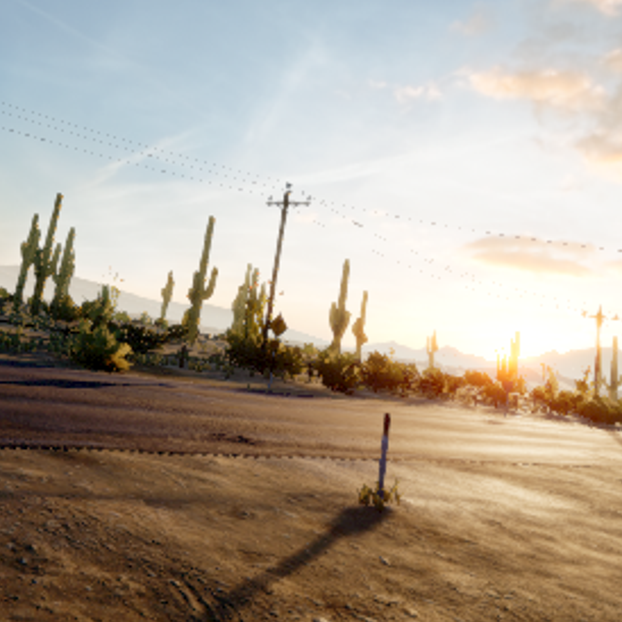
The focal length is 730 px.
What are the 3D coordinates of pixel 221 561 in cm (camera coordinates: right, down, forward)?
(-79, 195, 631)

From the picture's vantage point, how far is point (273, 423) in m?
15.7

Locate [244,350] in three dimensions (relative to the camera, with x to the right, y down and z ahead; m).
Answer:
(-3.19, 1.68, 33.23)

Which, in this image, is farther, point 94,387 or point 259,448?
point 94,387

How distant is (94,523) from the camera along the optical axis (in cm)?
624

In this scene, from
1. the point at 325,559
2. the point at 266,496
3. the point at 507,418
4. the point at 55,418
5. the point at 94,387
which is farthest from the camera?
the point at 507,418

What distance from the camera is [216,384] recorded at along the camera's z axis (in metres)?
23.8

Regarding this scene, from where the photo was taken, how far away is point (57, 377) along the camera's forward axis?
15611 millimetres

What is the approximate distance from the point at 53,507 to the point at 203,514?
170cm

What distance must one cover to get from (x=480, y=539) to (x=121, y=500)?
4.56 meters

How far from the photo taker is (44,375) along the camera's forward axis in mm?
15468

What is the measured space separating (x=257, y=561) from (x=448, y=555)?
265cm

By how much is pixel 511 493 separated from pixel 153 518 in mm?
8598

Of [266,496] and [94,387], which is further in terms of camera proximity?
[94,387]

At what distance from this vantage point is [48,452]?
27.9 ft

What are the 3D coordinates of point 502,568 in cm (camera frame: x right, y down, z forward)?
(179, 250, 868)

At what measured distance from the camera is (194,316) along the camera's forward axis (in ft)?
169

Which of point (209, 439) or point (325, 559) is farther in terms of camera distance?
point (209, 439)

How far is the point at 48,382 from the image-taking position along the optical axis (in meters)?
14.6

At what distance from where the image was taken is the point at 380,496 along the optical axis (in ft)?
33.4

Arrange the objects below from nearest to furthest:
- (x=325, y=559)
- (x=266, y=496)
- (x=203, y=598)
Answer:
(x=203, y=598), (x=325, y=559), (x=266, y=496)

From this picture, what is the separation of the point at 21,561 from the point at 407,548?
4.40m

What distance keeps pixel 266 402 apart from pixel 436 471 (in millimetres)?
6566
